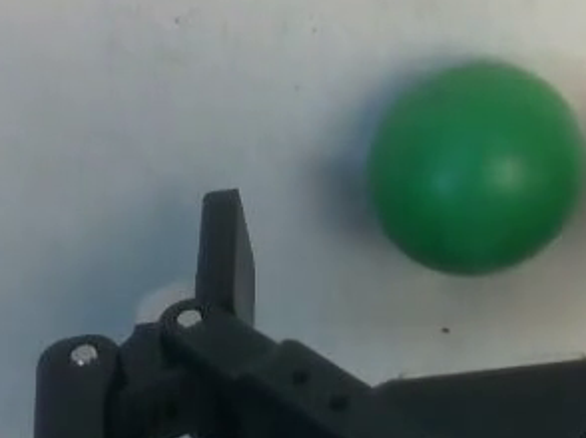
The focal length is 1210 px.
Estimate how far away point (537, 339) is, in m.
0.307
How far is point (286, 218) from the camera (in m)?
0.284
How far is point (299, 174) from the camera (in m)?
0.276
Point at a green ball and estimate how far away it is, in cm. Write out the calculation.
Position in the image: (477, 164)
Endpoints: (369, 199), (582, 135)
Span in pixels = sqrt((582 - 369)^2 + (199 - 135)^2) = 222 px
True span: about 4.4 cm
Depth = focal length * true span / span in pixels = 1210 * 4.4 / 222 = 24.0 cm
